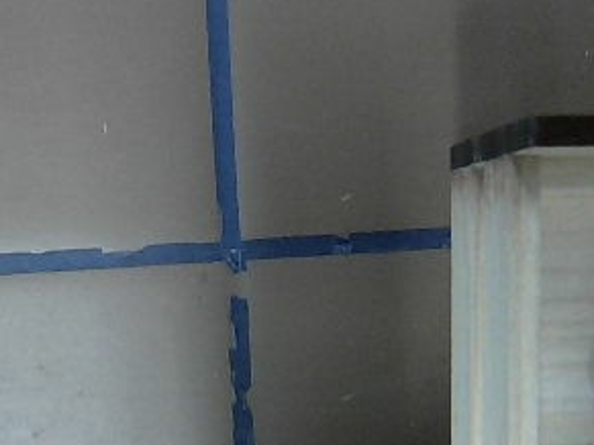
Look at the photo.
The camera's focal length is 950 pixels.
In this image, the depth of the surface at (390, 21) is roughly 18 inches.
The camera sees the surface at (339, 427) at a depth of 18 inches.
The real-world distance between the surface at (339, 427) and the surface at (352, 39) is approximately 7 inches.
Along the camera's viewing axis, the surface at (258, 99) is 18 inches out.
